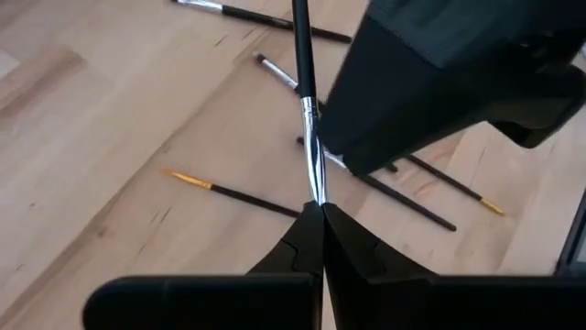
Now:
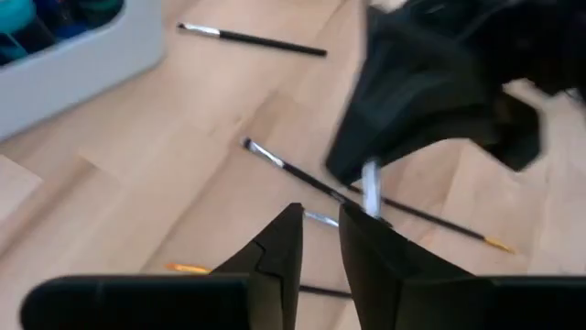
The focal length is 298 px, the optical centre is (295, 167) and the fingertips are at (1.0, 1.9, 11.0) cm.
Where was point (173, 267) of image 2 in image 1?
[168, 173]
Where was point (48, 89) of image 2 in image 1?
out of view
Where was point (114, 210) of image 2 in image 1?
[104, 110]
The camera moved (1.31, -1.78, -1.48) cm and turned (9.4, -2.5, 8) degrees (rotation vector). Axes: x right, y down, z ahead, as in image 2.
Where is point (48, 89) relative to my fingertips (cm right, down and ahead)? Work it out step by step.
Match in image 1: out of view, so can't triangulate
Estimated depth ≈ 19.9 cm
Right of the camera ≈ -16.8 cm
Down from the camera ≈ -5.3 cm
Offset = (right, down, depth) - fingertips = (-16.8, -5.3, 19.9) - (1.0, 1.9, 11.0) = (-17.8, -7.2, 8.9) cm
If I closed now, would that point be between the fingertips? no
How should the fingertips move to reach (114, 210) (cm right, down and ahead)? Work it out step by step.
Match in image 1: (104, 110)
Lens distortion: small
Without the rotation = (104, 110) rotated by (-9.4, 2.5, -8) degrees = (121, 185)
Disparity in y = 185 - 210 = -25 px
Pixels from centre = 185 - 167 = 18 px
Depth = (focal length * move down - pixels from centre * move ahead) / disparity = (298 * (-1.78) - 18 * (-1.48)) / (-25) = (-530.44 - (-26.64)) / (-25) = -503.8 / (-25) = 20.2 cm
Right of the camera = (x - centre x) * depth / focal length = (114 - 295) * 20.2 / 298 = -12.3 cm
Down from the camera = (y - centre y) * depth / focal length = (210 - 167) * 20.2 / 298 = 2.9 cm
Offset = (right, down, depth) - fingertips = (-12.3, 2.9, 20.2) - (1.0, 1.9, 11.0) = (-13.3, 1.0, 9.2) cm
If I closed now, would that point be between the fingertips? no
